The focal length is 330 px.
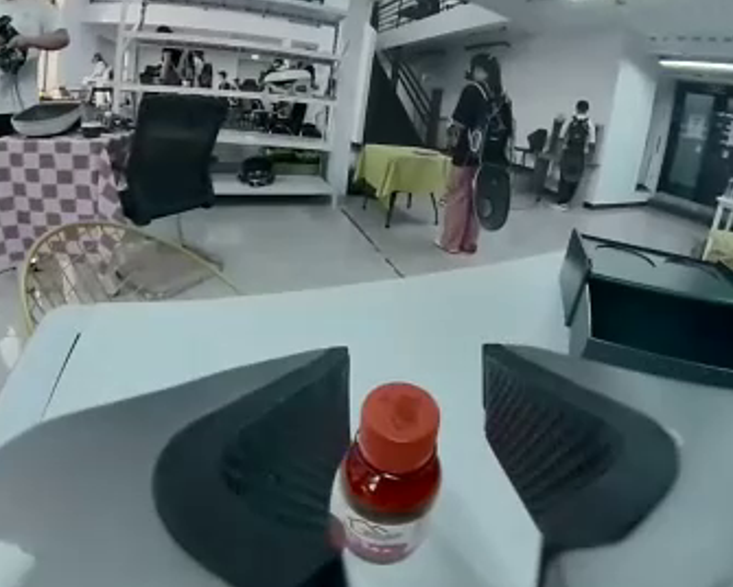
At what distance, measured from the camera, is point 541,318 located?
1.231 ft

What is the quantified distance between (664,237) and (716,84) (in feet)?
11.646

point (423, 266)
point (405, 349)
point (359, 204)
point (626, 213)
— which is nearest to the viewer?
point (405, 349)

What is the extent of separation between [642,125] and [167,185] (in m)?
6.551

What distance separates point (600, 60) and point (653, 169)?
2.647 m

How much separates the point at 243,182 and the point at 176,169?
5.489ft

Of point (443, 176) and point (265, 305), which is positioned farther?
point (443, 176)

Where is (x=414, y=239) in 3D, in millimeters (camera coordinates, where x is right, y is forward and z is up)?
(400, 2773, 443)

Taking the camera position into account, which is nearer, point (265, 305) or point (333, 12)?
point (265, 305)

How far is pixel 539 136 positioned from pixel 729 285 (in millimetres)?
5696

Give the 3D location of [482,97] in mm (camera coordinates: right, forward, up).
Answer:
(775, 1888, 1311)

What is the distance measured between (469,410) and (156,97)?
166.5 cm

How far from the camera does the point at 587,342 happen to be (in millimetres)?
246

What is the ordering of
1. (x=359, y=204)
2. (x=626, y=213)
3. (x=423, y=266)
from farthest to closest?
(x=626, y=213) > (x=359, y=204) > (x=423, y=266)

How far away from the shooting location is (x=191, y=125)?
4.767 feet

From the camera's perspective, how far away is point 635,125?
3888 mm

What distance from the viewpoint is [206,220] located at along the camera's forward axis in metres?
2.667

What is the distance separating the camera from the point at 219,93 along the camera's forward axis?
2.532 m

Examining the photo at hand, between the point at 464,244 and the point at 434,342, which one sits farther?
the point at 464,244

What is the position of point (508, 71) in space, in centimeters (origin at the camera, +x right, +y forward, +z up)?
(255.5, 474.8, 397.2)

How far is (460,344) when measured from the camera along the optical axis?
33.8 centimetres

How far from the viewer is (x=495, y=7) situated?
321.5 cm

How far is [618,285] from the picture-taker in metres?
0.309
